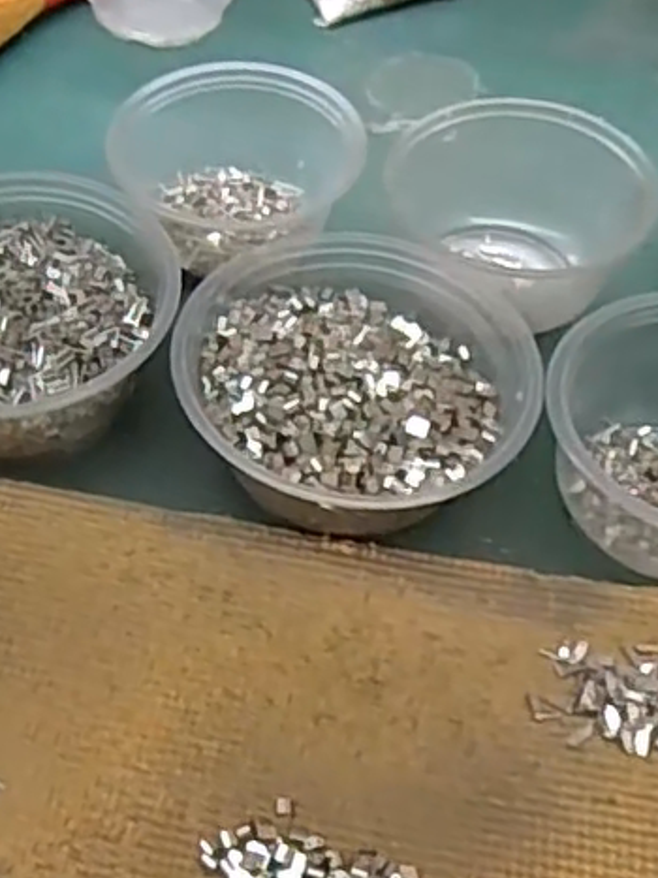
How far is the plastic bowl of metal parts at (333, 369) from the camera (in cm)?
43.6
